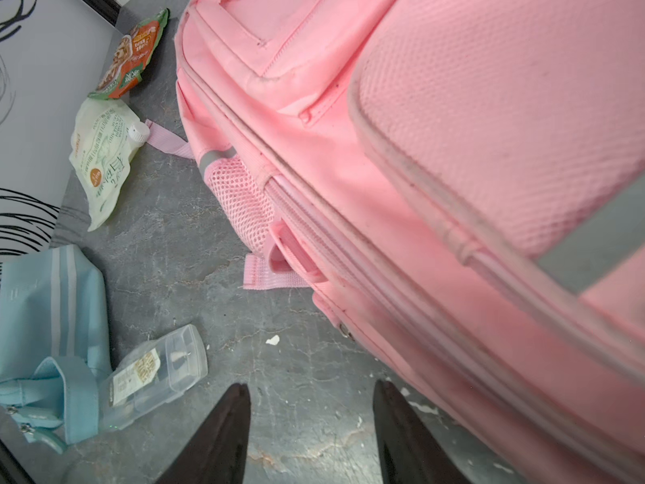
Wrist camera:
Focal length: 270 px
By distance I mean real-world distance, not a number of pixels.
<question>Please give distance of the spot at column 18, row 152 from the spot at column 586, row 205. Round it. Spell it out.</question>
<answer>Twenty-eight inches</answer>
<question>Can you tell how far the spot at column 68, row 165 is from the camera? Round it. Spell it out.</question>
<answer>Nineteen inches</answer>
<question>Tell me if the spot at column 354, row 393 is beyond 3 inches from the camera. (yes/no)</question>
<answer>Yes</answer>
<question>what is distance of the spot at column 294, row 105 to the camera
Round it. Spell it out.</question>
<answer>Five inches</answer>
